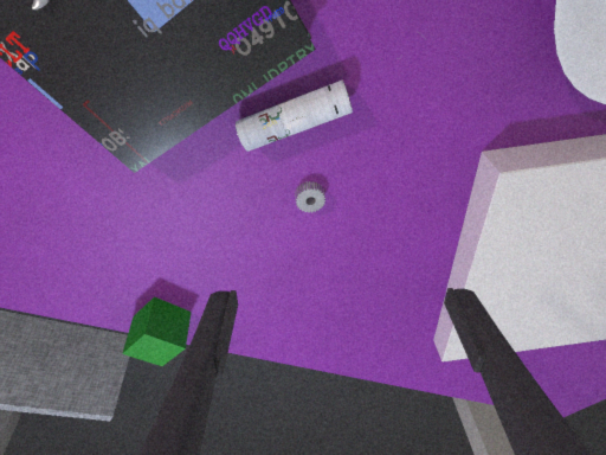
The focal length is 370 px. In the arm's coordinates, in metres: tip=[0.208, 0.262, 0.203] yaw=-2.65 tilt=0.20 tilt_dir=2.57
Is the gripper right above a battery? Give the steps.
Battery: pixel (294, 116)
Spot straight below the gripper: (306, 126)
Error right in the image ≈ -0.007 m
Error up in the image ≈ 0.006 m
Image right, in the arm's axes = (cos(yaw), sin(yaw)) = (cos(-2.65), sin(-2.65)) = (-0.882, -0.472)
Image up, in the arm's axes = (-sin(yaw), cos(yaw)) = (0.472, -0.882)
Move = error right * image right + error up * image up = -0.007 * (-0.882, -0.472) + 0.006 * (0.472, -0.882) = (0.009, -0.002) m
Goal = tip + move = (0.208, 0.262) + (0.009, -0.002) = (0.217, 0.260) m
Length of the move = sqrt(0.009^2 + (-0.002)^2) = 0.009 m
Lined up (within 0.02 m)? 0.009 < 0.02, so yes
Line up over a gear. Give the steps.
Gear: pixel (309, 197)
Spot straight below the gripper: (306, 126)
Error right in the image ≈ 0.003 m
Error up in the image ≈ -0.064 m
Image right, in the arm's axes = (cos(yaw), sin(yaw)) = (cos(-2.65), sin(-2.65)) = (-0.882, -0.472)
Image up, in the arm's axes = (-sin(yaw), cos(yaw)) = (0.472, -0.882)
Move = error right * image right + error up * image up = 0.003 * (-0.882, -0.472) + (-0.064) * (0.472, -0.882) = (-0.033, 0.055) m
Goal = tip + move = (0.208, 0.262) + (-0.033, 0.055) = (0.175, 0.317) m
Length of the move = sqrt((-0.033)^2 + 0.055^2) = 0.064 m
Already lined up (within 0.02 m)? 0.064 >= 0.02, so no
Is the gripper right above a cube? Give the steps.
Cube: pixel (158, 332)
Spot straight below the gripper: (306, 126)
Error right in the image ≈ -0.126 m
Error up in the image ≈ -0.168 m
Image right, in the arm's axes = (cos(yaw), sin(yaw)) = (cos(-2.65), sin(-2.65)) = (-0.882, -0.472)
Image up, in the arm's axes = (-sin(yaw), cos(yaw)) = (0.472, -0.882)
Move = error right * image right + error up * image up = -0.126 * (-0.882, -0.472) + (-0.168) * (0.472, -0.882) = (0.032, 0.208) m
Goal = tip + move = (0.208, 0.262) + (0.032, 0.208) = (0.240, 0.470) m
Length of the move = sqrt(0.032^2 + 0.208^2) = 0.210 m
Lined up (within 0.02 m)? 0.210 >= 0.02, so no
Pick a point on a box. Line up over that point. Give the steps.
Box: pixel (535, 245)
Spot straight below the gripper: (306, 126)
Error right in the image ≈ 0.172 m
Error up in the image ≈ -0.105 m
Image right, in the arm's axes = (cos(yaw), sin(yaw)) = (cos(-2.65), sin(-2.65)) = (-0.882, -0.472)
Image up, in the arm's axes = (-sin(yaw), cos(yaw)) = (0.472, -0.882)
Move = error right * image right + error up * image up = 0.172 * (-0.882, -0.472) + (-0.105) * (0.472, -0.882) = (-0.201, 0.011) m
Goal = tip + move = (0.208, 0.262) + (-0.201, 0.011) = (0.007, 0.273) m
Length of the move = sqrt((-0.201)^2 + 0.011^2) = 0.201 m
Already lined up (within 0.02 m)? 0.201 >= 0.02, so no
